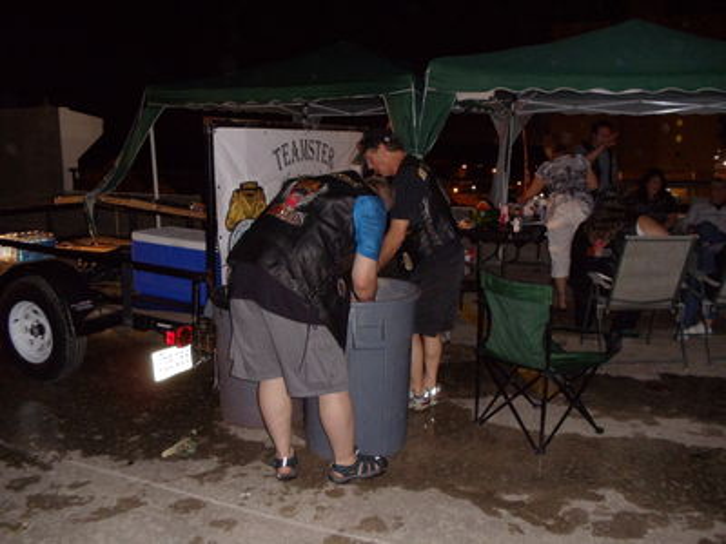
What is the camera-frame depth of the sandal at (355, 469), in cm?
445.2
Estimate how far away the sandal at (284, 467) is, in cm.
448.6
